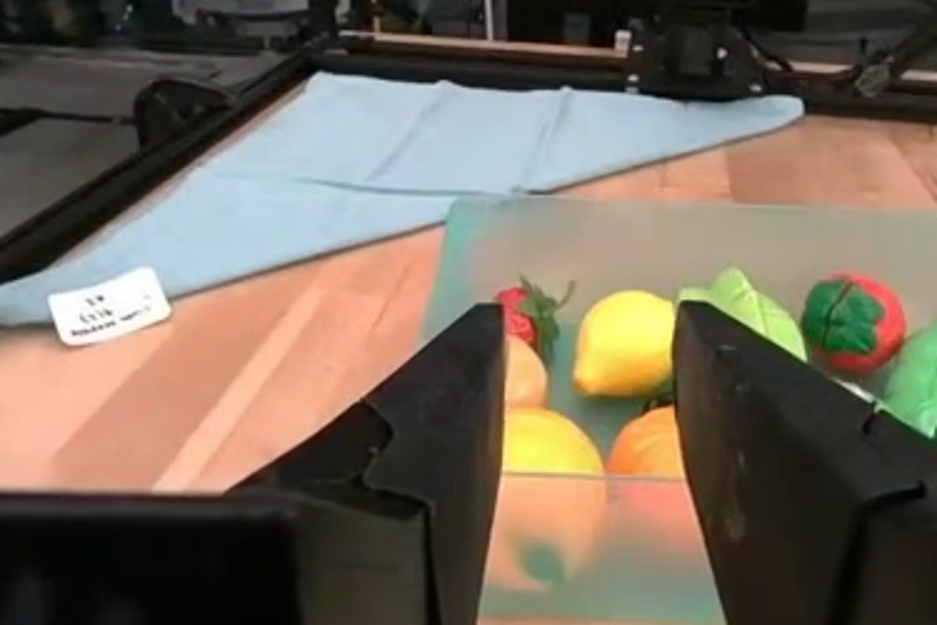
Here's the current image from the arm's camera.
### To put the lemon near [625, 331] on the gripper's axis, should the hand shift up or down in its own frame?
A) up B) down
B

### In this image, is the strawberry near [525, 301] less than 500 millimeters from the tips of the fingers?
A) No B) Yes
B

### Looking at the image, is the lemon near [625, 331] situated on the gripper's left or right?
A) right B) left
A

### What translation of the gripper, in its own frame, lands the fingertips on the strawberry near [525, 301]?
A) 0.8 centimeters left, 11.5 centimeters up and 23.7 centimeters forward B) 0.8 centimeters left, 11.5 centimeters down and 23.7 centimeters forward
B

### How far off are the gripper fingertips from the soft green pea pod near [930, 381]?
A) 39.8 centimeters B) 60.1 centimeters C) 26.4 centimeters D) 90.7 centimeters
C

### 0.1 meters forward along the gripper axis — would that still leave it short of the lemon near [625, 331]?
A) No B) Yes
B

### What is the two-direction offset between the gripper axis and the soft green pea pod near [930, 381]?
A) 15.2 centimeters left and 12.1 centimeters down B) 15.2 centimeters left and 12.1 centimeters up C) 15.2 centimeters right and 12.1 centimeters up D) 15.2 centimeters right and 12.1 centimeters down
D

